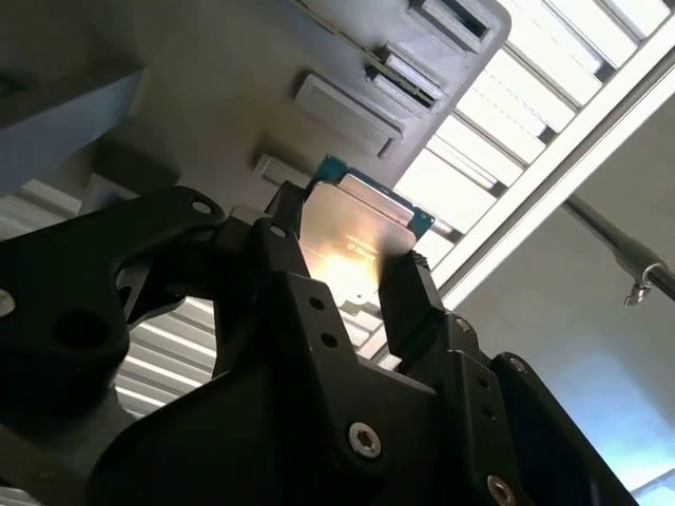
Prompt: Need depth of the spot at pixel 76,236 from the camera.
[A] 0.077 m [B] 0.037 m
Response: A

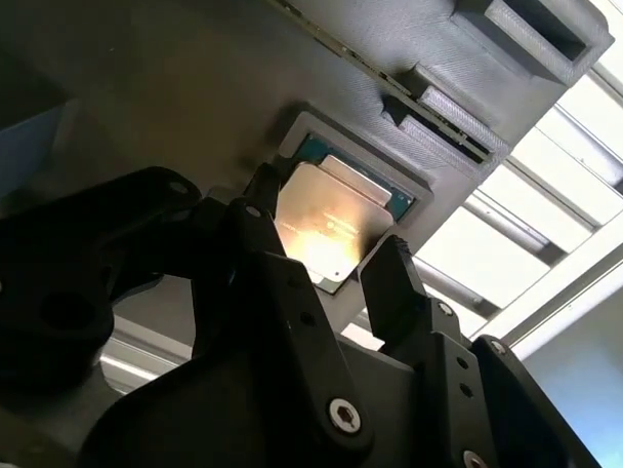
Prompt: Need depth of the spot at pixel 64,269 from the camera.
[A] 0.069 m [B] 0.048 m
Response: A

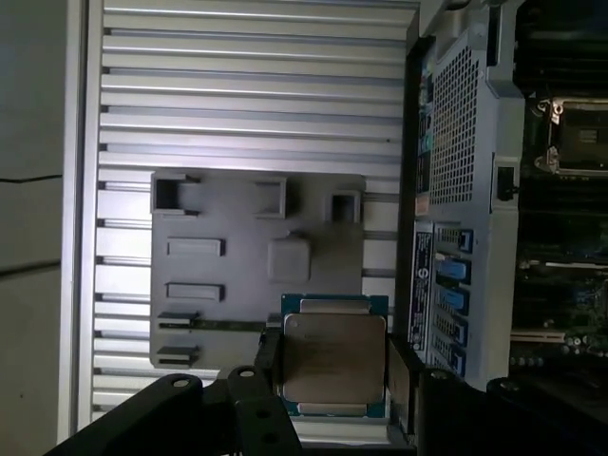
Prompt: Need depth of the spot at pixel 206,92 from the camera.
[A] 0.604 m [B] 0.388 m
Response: B

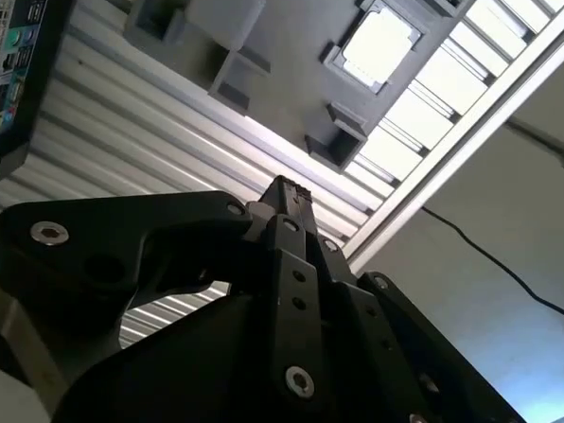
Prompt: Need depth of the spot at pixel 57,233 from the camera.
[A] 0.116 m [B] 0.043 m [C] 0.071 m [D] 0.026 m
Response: C

